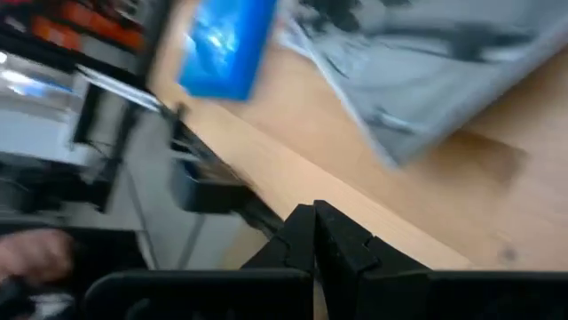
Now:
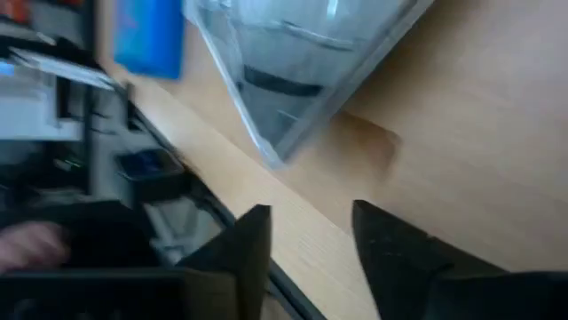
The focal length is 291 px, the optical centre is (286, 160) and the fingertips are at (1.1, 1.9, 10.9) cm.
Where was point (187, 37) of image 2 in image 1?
[264, 64]
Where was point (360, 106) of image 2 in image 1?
[478, 125]
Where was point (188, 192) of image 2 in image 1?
[241, 208]
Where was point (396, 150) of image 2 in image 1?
[519, 164]
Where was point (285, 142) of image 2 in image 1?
[405, 147]
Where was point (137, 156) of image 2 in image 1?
[198, 164]
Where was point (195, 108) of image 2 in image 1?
[263, 126]
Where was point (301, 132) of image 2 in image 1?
[425, 136]
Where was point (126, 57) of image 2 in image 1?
[197, 78]
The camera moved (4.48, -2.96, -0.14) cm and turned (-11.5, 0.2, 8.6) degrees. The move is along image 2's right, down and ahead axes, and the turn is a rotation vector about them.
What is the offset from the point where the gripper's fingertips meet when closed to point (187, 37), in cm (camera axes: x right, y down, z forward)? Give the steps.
In image 1: (264, 64)
Lens distortion: small
Without the rotation = (264, 64) rotated by (11.5, -0.2, -8.6) degrees = (241, -1)
Disparity in x = 241 - 187 = 54 px
Pixels from centre = 241 - 286 = -45 px
Depth = (focal length × move right - pixels from centre × move ahead) / disparity = (291 × 4.48 - (-45) × (-0.14)) / 54 = (1303.68 - 6.3) / 54 = 1297.38 / 54 = 24.0 cm
Right of the camera = (x - centre x) × depth / focal length = (187 - 286) × 24.0 / 291 = -8.2 cm
Down from the camera = (y - centre y) × depth / focal length = (37 - 160) × 24.0 / 291 = -10.1 cm
From the fingertips = (right, down, depth) - fingertips = (-8.2, -10.1, 24.0) - (1.1, 1.9, 10.9) = (-9.3, -12.0, 13.1) cm
If I closed now, would that point be between the fingertips? no
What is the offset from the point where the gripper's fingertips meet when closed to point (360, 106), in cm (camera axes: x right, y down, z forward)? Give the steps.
In image 1: (478, 125)
Lens distortion: small
Without the rotation = (478, 125) rotated by (11.5, -0.2, -8.6) degrees = (475, 33)
Disparity in x = 475 - 360 = 115 px
Pixels from centre = 475 - 286 = 189 px
Depth = (focal length × move right - pixels from centre × move ahead) / disparity = (291 × 4.48 - 189 × (-0.14)) / 115 = (1303.68 - (-26.46)) / 115 = 1330.14 / 115 = 11.6 cm
Right of the camera = (x - centre x) × depth / focal length = (360 - 286) × 11.6 / 291 = 2.9 cm
Down from the camera = (y - centre y) × depth / focal length = (106 - 160) × 11.6 / 291 = -2.2 cm
From the fingertips = (right, down, depth) - fingertips = (2.9, -2.2, 11.6) - (1.1, 1.9, 10.9) = (1.8, -4.1, 0.7) cm
If I closed now, would that point be between the fingertips? no
